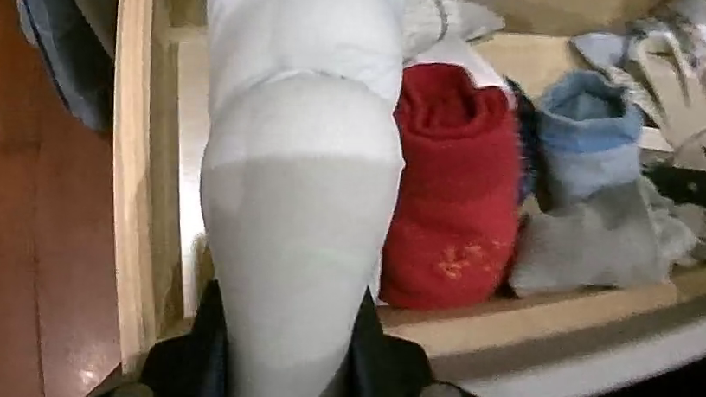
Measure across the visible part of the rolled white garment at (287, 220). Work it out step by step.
True span ≈ 3.9 cm
Endpoints: (204, 215), (388, 227)
Span in pixels = √((388 − 204)² + (227 − 215)²) = 184 px
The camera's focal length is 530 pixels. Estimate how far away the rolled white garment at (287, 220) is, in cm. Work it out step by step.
Depth = focal length × true span / span in pixels = 530 × 3.9 / 184 = 11.2 cm
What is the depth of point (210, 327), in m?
0.106
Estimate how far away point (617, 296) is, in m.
0.215
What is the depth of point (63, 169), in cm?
58.8
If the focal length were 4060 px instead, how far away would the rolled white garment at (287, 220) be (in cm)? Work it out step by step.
Depth = focal length × true span / span in pixels = 4060 × 3.9 / 184 = 86.1 cm
